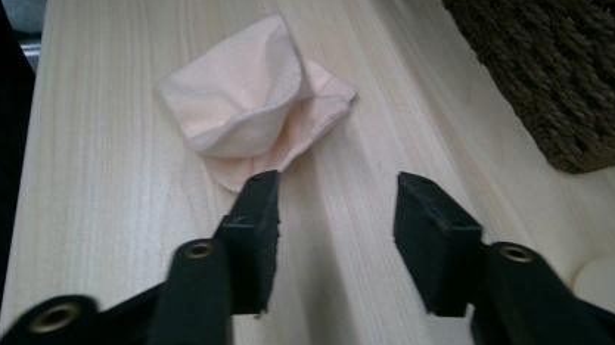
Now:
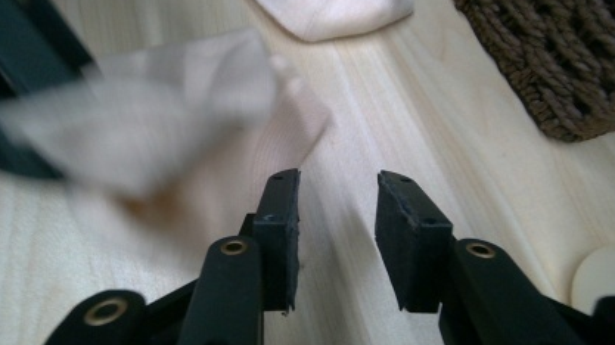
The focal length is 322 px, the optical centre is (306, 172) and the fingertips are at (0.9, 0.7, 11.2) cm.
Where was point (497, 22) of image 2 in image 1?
[513, 76]
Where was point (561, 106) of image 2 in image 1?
[565, 144]
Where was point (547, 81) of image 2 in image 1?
[554, 124]
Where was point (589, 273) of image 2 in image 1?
[589, 279]
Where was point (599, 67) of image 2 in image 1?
[593, 115]
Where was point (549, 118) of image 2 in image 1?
[556, 153]
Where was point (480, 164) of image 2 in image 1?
[498, 188]
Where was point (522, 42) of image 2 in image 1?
[533, 92]
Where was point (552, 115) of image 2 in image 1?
[558, 151]
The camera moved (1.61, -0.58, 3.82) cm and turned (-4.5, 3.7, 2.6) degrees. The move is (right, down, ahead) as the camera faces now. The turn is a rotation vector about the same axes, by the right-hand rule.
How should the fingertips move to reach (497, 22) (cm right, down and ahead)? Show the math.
Same point in image 1: (513, 76)
Lens distortion: small
Without the rotation = (513, 76) rotated by (4.5, -3.7, -2.6) degrees = (485, 43)
Shift in y = 43 − 22 = 21 px
Pixels from centre = 43 − 172 = -129 px
Depth = (focal length × move down − pixels from centre × move ahead) / shift = (322 × (-0.58) − (-129) × 3.82) / 21 = (-186.76 − (-492.78)) / 21 = 306.02 / 21 = 14.6 cm
Right of the camera ≈ 8.8 cm
Down from the camera ≈ -6.9 cm
From the fingertips = (right, down, depth) − fingertips = (8.8, -6.9, 14.6) − (0.9, 0.7, 11.2) = (7.9, -7.6, 3.4) cm
Between the fingers? no
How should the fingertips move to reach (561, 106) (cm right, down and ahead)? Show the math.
Same point in image 1: (565, 144)
Lens distortion: small
Without the rotation = (565, 144) rotated by (4.5, -3.7, -2.6) degrees = (533, 109)
Shift in x = 533 − 561 = -28 px
Pixels from centre = 533 − 306 = 227 px
Depth = (focal length × move right − pixels from centre × move ahead) / shift = (322 × 1.61 − 227 × 3.82) / (-28) = (518.42 − 867.14) / (-28) = -348.72 / (-28) = 12.5 cm
Right of the camera = (x − centre x) × depth / focal length = (561 − 306) × 12.5 / 322 = 9.9 cm
Down from the camera = (y − centre y) × depth / focal length = (106 − 172) × 12.5 / 322 = -2.6 cm
From the fingertips = (right, down, depth) − fingertips = (9.9, -2.6, 12.5) − (0.9, 0.7, 11.2) = (9.0, -3.3, 1.3) cm
Between the fingers? no
